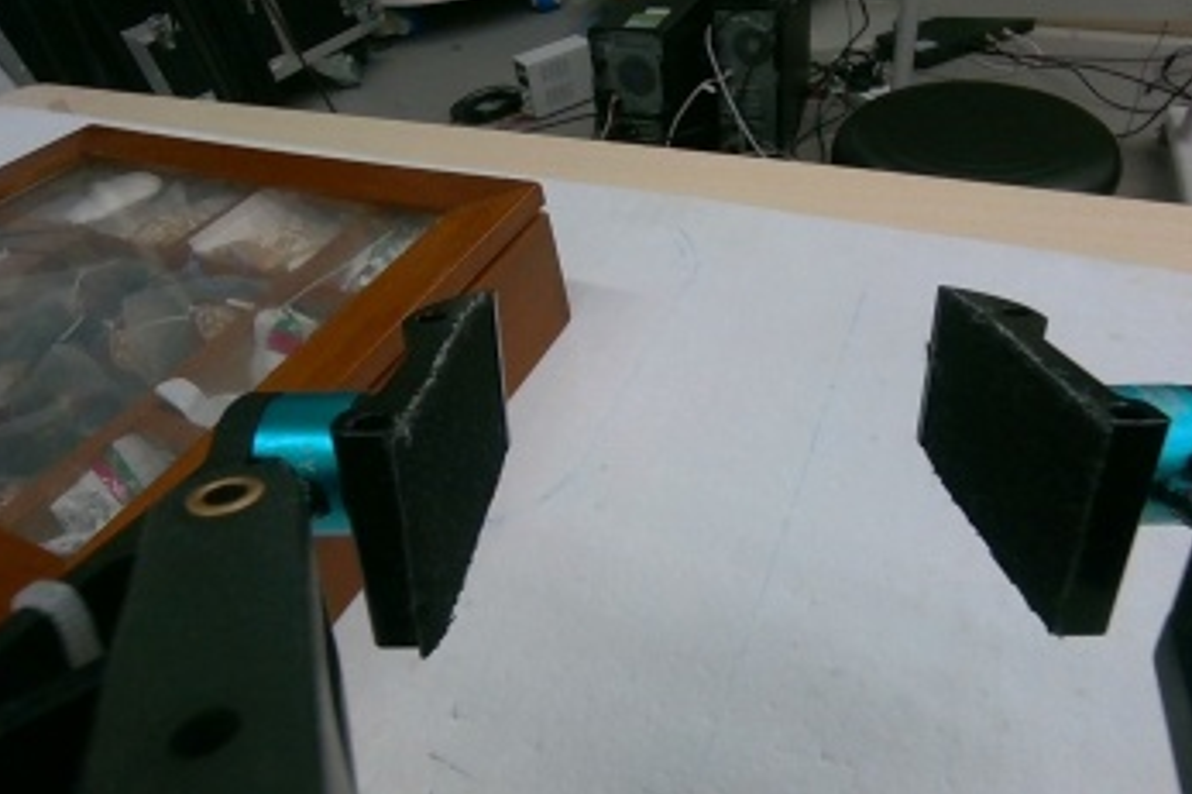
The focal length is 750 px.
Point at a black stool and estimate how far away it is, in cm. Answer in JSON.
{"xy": [980, 132], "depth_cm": 84.4}
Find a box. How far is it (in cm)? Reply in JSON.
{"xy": [166, 273], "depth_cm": 27.0}
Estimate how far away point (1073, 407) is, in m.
0.076
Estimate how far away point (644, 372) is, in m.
0.282
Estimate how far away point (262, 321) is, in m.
0.244
